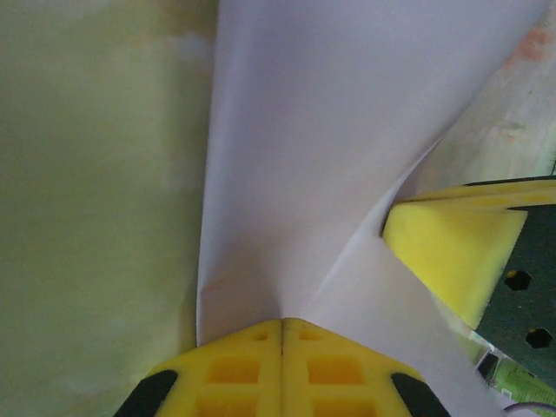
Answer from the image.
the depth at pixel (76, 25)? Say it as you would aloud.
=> four centimetres
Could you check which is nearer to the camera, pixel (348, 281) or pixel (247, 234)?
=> pixel (247, 234)
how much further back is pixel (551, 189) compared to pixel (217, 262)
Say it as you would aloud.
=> three centimetres
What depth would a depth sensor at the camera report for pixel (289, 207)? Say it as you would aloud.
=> eight centimetres
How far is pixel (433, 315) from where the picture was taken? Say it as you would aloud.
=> nineteen centimetres
